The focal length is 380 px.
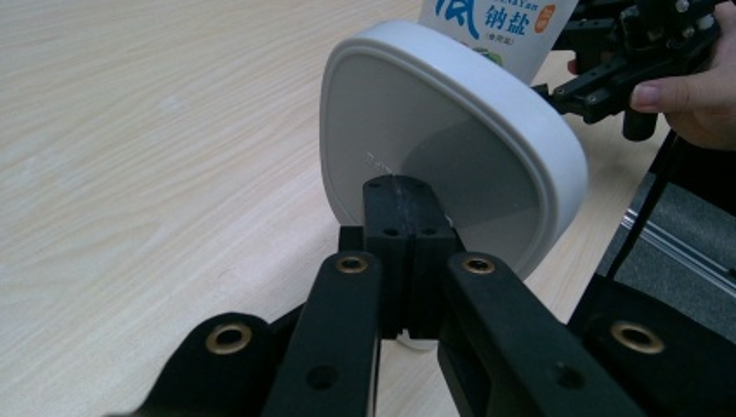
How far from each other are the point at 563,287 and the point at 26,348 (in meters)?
0.323

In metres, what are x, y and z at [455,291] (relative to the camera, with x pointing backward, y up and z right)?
(-0.072, -0.016, 0.017)

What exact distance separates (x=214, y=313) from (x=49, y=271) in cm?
10.0

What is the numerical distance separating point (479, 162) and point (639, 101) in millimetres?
235

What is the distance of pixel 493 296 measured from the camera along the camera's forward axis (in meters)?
0.067

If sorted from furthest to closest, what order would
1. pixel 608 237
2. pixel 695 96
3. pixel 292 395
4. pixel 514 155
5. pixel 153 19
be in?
pixel 153 19 > pixel 608 237 > pixel 695 96 > pixel 514 155 > pixel 292 395

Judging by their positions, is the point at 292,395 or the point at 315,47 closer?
the point at 292,395

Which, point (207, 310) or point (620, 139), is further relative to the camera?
point (620, 139)

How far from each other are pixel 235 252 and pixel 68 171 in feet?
0.452

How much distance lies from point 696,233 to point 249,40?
55.64 inches

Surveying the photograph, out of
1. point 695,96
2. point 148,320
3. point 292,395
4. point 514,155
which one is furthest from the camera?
point 695,96

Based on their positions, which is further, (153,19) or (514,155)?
(153,19)

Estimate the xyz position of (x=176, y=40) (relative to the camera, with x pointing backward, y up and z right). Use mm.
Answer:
(-374, 168, -192)

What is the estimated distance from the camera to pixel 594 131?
385 mm

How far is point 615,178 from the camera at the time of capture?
34.5 cm

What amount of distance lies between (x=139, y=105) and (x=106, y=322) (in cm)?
18.9

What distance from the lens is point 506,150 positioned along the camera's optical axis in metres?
0.083

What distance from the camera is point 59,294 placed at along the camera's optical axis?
21.2 cm

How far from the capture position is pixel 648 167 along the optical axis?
361mm

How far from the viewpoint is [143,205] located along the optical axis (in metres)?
0.255

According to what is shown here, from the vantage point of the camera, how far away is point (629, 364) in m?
0.054

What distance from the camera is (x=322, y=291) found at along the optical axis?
2.68 inches

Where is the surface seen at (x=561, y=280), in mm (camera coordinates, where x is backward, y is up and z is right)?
(-268, -51, 138)
